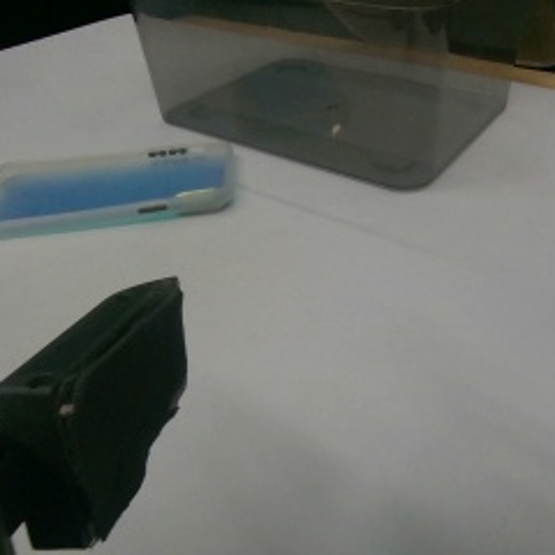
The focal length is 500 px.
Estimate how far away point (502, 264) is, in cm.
24.5
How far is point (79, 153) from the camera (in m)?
0.349
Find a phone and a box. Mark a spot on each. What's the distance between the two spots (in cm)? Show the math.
Phone: pixel (77, 193), depth: about 30.2 cm
Box: pixel (336, 84), depth: about 27.5 cm
Difference across the image: about 16.6 cm
Depth difference = 30.2 - 27.5 = 2.7 cm
Distance = sqrt(difference across the image^2 + depth difference^2) = sqrt(16.6^2 + 2.7^2) = 16.8 cm
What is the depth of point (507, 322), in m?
0.216
